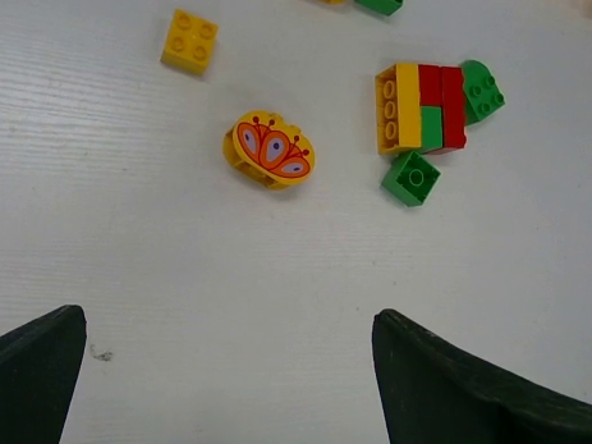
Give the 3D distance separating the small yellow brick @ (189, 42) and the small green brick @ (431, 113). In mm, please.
About 188 mm, straight-line.

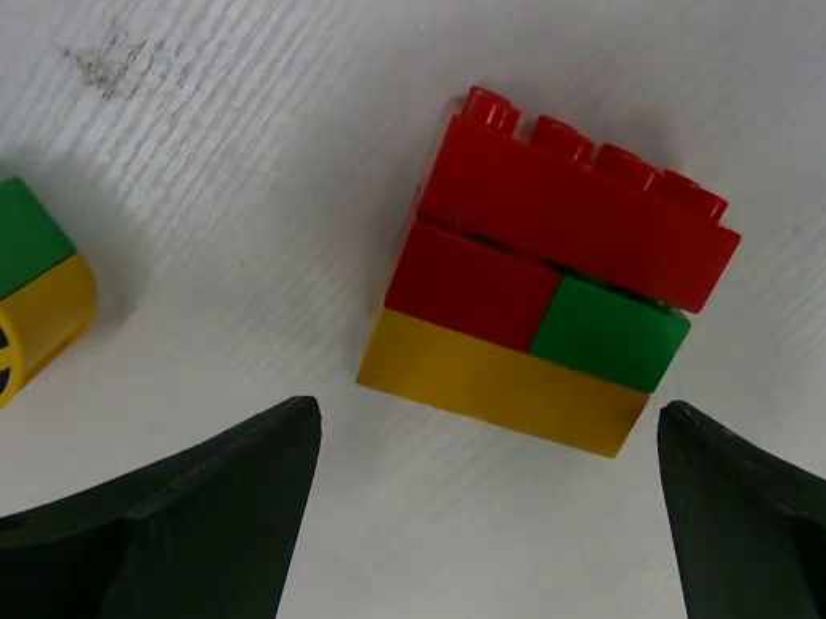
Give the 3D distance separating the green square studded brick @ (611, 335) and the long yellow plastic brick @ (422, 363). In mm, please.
About 41 mm, straight-line.

